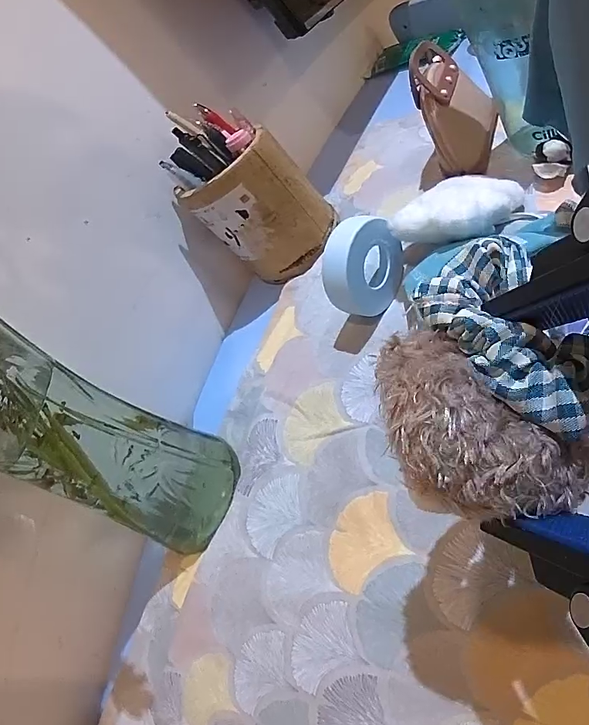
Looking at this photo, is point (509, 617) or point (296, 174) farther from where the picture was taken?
point (296, 174)
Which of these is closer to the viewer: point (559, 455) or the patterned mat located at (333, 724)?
point (559, 455)
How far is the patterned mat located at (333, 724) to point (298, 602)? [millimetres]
73
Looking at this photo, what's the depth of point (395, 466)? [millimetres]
251
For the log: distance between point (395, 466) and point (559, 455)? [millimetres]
169
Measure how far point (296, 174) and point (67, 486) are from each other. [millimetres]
285
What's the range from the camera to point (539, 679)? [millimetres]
147
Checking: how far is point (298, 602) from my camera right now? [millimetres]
243
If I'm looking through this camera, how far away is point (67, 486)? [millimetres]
260
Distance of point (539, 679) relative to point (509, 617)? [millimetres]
33
